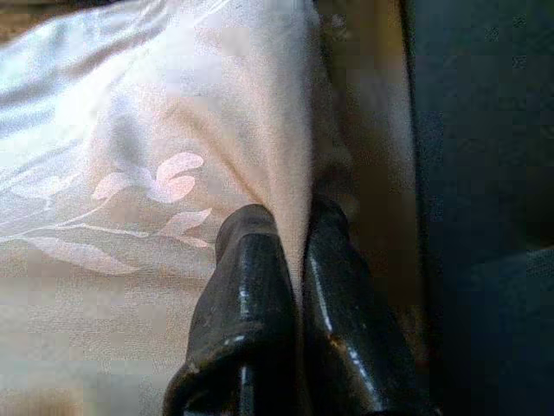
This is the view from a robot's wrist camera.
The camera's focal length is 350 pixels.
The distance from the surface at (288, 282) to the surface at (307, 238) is 1 cm.
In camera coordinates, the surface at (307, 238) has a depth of 7 cm.
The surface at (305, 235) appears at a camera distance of 7 cm.
